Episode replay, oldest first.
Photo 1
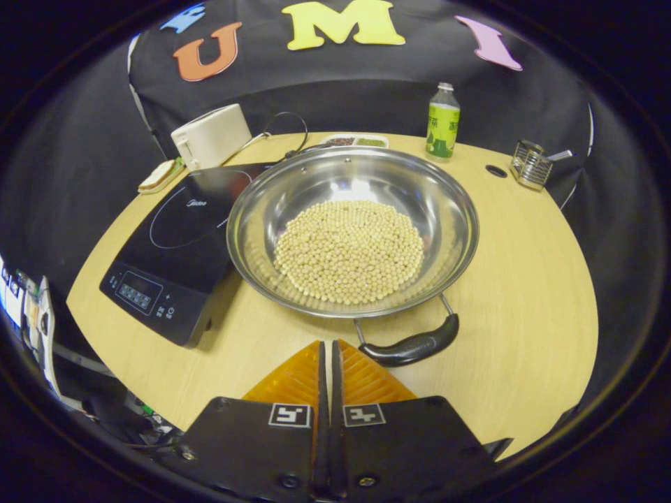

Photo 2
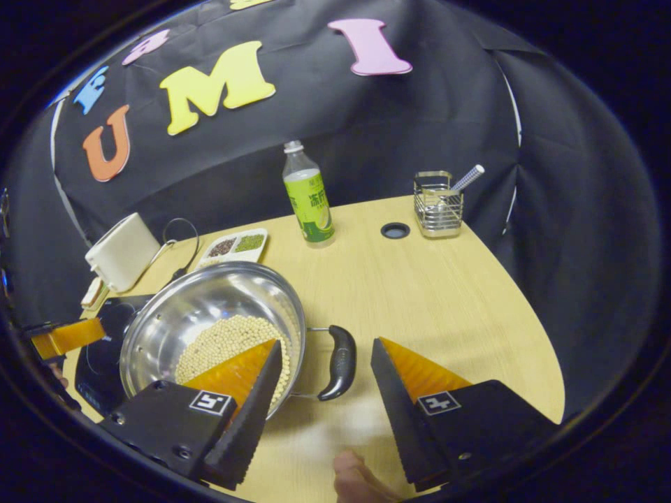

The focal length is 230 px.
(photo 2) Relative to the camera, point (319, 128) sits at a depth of 0.52 m.
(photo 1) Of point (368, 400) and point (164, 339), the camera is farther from point (164, 339).
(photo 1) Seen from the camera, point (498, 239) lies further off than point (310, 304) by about 0.06 m.
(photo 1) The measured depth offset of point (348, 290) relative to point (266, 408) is 0.17 m.
